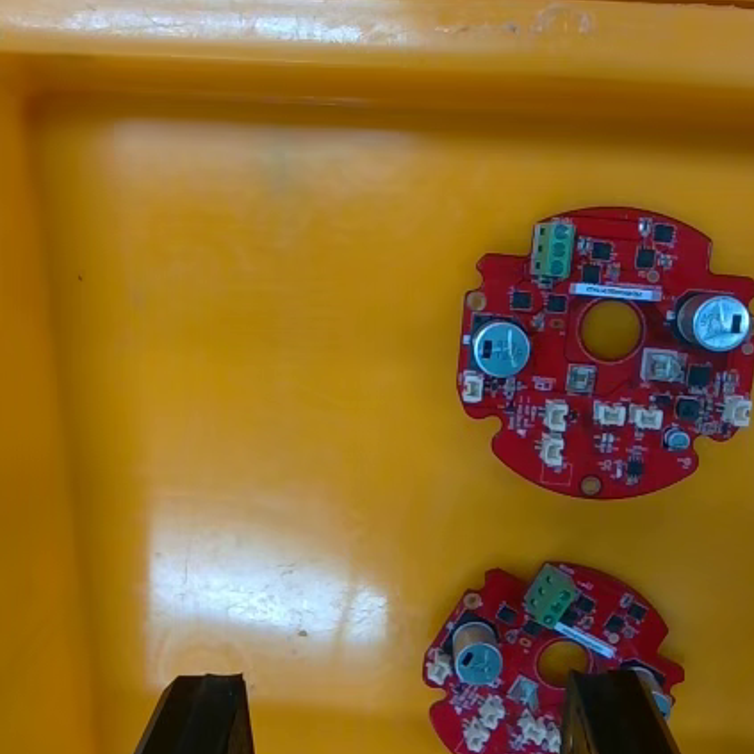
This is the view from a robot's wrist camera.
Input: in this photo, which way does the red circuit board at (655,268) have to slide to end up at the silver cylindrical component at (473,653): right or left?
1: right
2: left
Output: 2
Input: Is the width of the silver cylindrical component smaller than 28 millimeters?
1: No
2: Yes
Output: 2
